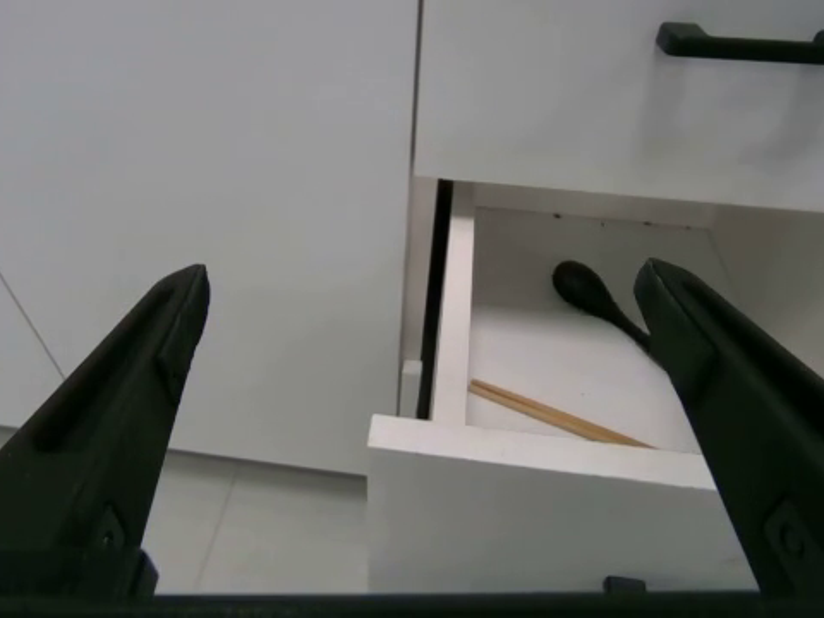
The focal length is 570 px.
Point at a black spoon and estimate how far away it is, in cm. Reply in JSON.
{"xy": [605, 301], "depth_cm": 55.6}
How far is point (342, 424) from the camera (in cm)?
61.8
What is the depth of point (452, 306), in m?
0.374
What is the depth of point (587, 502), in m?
0.267
